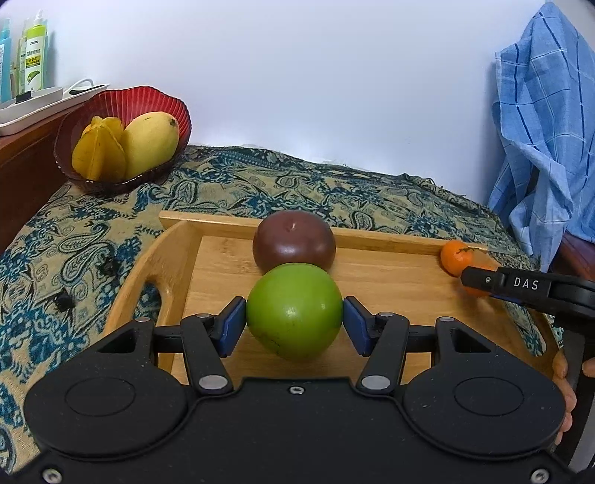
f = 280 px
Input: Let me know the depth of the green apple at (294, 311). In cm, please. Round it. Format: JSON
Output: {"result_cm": 13}
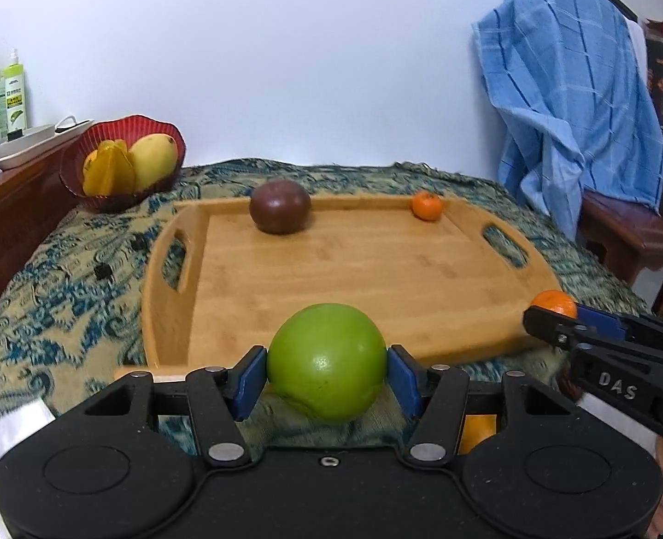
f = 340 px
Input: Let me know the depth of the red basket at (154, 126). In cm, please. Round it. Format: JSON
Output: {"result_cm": 52}
